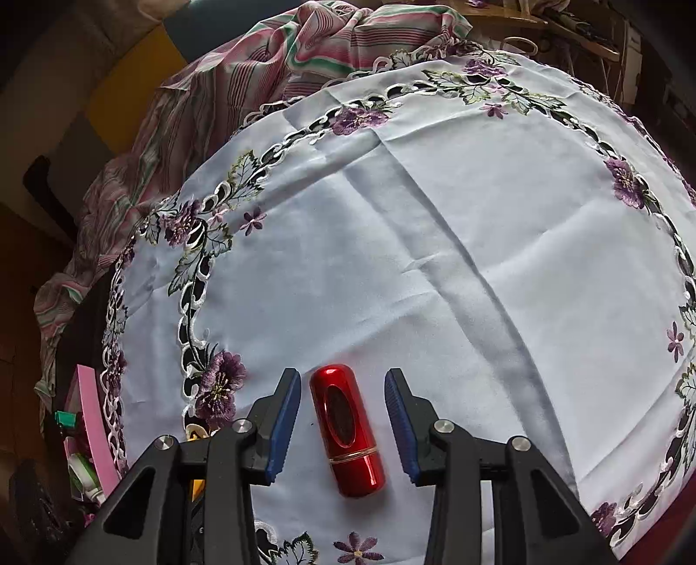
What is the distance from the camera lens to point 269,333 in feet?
0.59

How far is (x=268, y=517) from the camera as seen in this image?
5.12 inches

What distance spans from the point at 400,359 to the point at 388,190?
124mm

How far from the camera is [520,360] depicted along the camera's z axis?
119mm

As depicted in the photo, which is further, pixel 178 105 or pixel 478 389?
pixel 178 105

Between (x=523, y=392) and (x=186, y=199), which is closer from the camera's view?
(x=523, y=392)

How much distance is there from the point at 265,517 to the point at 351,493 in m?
0.08

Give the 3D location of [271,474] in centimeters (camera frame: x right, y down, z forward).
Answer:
(-2.0, 4.8, 6.2)

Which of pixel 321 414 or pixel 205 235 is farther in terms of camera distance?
pixel 205 235

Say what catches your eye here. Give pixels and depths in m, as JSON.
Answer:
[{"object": "glossy red cylinder", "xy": [346, 428], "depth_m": 0.120}]

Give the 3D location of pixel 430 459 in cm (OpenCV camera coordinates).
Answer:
(2.7, 4.7, 6.7)

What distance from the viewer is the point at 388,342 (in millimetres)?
151

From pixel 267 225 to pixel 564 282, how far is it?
22.9 cm

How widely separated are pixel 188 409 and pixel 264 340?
0.09 meters

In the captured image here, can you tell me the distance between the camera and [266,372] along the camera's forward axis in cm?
16.9

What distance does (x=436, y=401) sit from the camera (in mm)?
130

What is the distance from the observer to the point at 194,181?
290 mm

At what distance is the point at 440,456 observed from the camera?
0.222ft
